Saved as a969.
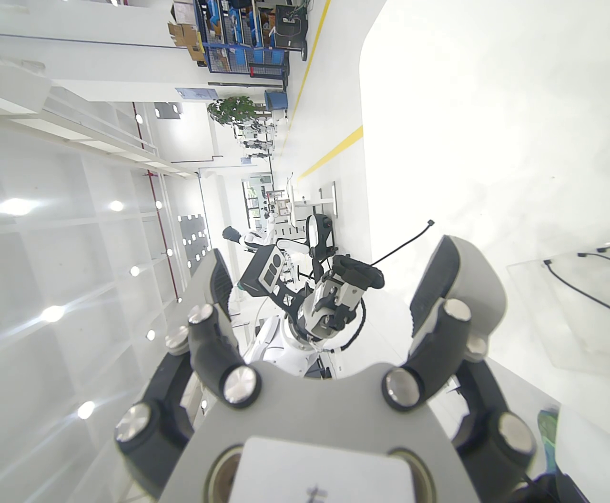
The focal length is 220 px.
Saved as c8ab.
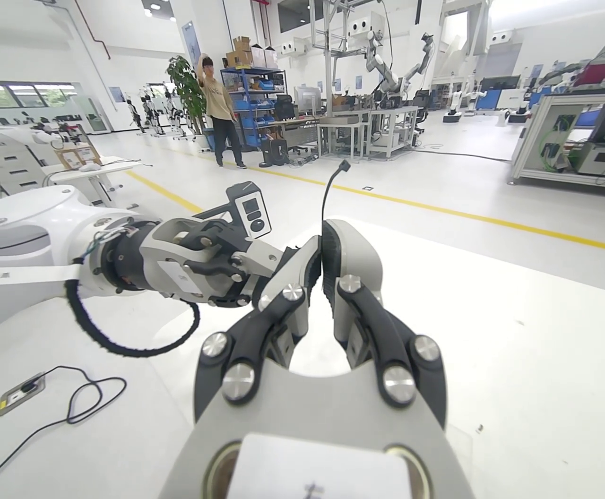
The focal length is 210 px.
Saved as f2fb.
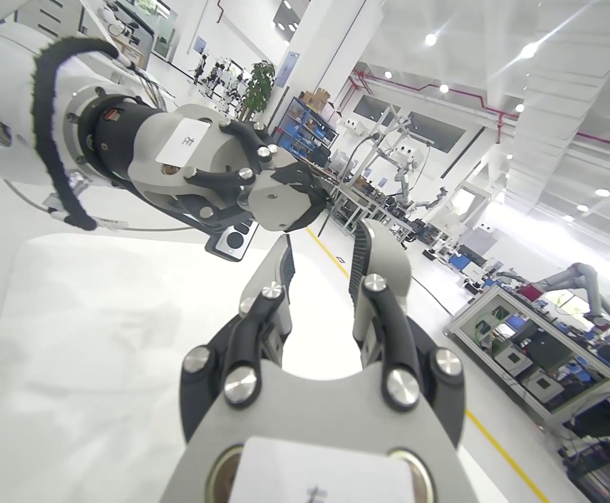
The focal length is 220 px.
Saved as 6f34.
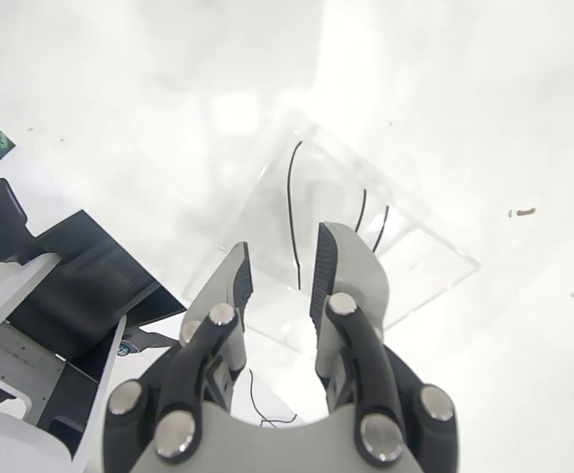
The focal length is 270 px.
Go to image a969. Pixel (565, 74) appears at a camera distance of 18 cm.
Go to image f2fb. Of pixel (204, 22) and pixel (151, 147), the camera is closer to pixel (151, 147).
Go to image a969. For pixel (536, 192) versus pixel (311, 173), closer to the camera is pixel (536, 192).
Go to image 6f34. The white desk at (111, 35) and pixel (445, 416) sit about 17 cm from each other.
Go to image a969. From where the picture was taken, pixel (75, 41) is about 377 cm away.
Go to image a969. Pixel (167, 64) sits 411 cm from the camera.
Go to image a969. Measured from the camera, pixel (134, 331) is 458 cm away.
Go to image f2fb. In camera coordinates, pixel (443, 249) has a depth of 644 cm.
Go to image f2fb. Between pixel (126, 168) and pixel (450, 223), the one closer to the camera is pixel (126, 168).
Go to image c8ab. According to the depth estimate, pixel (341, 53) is 391 cm from the camera.
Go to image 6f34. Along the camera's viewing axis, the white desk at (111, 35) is 11 cm out.
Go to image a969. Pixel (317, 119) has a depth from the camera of 310 cm.
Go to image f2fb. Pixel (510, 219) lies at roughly 553 cm from the camera.
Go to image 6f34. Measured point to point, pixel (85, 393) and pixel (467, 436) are 65 cm apart.
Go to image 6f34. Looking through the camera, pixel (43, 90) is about 12 cm away.
